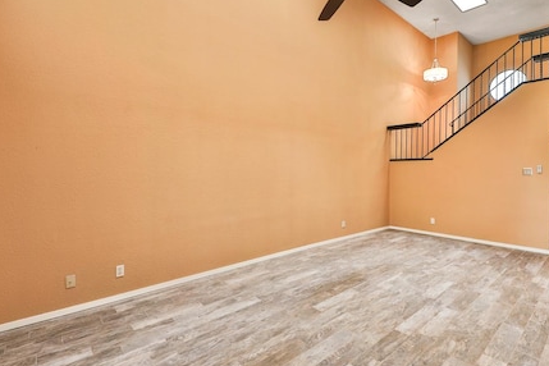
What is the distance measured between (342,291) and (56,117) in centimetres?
330

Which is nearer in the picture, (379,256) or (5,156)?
(5,156)

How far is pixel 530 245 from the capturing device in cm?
472

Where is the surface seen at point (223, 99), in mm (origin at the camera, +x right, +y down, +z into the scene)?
(-631, -1123, 4013)

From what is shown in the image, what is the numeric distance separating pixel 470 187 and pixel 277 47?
14.5 ft

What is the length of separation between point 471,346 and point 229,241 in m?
2.88

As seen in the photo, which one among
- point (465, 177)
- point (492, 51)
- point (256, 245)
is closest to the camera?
point (256, 245)

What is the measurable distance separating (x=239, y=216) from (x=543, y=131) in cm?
515

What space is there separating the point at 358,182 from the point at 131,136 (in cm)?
413

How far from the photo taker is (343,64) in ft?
18.1

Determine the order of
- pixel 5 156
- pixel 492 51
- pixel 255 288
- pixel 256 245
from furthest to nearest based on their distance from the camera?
pixel 492 51 → pixel 256 245 → pixel 255 288 → pixel 5 156

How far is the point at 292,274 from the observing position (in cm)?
395

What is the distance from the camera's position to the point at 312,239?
5.17 meters

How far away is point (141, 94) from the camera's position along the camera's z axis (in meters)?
3.41

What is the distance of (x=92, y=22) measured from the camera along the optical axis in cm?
311

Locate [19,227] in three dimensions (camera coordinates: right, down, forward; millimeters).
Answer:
(-2128, 356, 2902)

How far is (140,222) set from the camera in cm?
346

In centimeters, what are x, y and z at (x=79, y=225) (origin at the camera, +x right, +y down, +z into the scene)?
(-179, 38, 314)

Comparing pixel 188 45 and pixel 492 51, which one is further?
pixel 492 51

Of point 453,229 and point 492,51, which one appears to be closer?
point 453,229

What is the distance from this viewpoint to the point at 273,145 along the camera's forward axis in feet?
14.9

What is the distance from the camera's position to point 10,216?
286 cm

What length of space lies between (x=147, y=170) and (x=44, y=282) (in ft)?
4.25
